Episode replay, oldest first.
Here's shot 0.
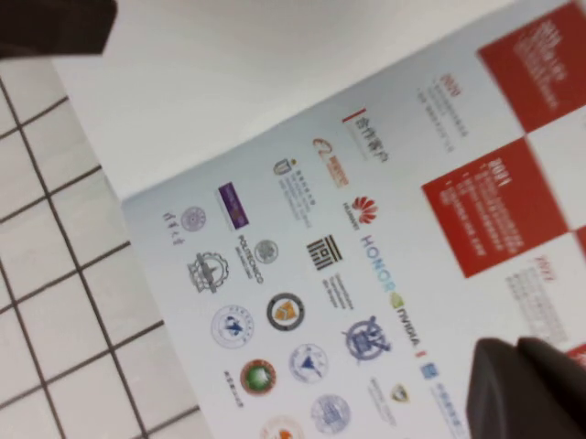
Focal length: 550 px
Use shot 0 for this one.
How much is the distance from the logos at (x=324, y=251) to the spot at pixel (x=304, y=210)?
approximately 2.3 cm
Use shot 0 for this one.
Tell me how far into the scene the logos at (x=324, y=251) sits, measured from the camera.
approximately 27.4 cm
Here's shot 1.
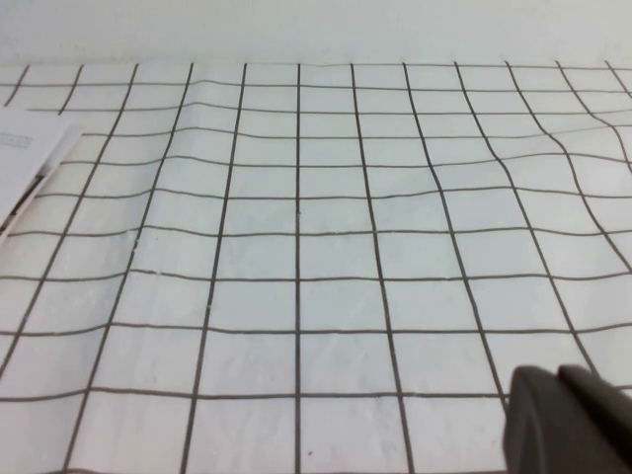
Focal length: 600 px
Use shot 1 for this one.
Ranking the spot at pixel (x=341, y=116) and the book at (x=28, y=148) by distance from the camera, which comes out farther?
the spot at pixel (x=341, y=116)
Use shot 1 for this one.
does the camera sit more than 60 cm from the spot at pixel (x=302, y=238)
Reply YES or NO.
NO
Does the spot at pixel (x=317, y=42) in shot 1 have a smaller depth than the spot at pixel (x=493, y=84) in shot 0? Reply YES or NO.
NO
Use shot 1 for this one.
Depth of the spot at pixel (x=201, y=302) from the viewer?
approximately 32.3 cm
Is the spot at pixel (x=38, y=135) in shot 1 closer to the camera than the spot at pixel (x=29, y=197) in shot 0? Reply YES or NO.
NO
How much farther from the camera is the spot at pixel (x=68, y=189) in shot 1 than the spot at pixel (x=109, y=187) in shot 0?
7.3 cm
